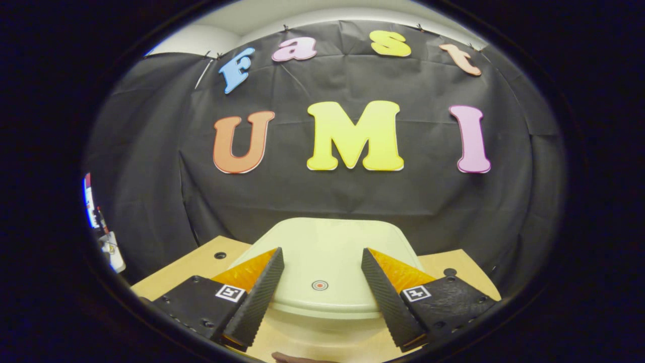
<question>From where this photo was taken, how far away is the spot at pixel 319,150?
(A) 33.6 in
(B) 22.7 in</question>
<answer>B</answer>
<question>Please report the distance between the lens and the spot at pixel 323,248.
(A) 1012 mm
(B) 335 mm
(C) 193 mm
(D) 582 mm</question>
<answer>C</answer>
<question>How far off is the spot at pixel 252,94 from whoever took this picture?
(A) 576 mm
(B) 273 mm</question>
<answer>A</answer>
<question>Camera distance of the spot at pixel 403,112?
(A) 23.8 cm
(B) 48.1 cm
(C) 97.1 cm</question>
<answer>B</answer>
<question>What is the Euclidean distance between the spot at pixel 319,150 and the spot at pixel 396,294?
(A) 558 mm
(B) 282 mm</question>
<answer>A</answer>
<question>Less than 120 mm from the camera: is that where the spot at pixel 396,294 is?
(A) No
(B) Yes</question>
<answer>B</answer>
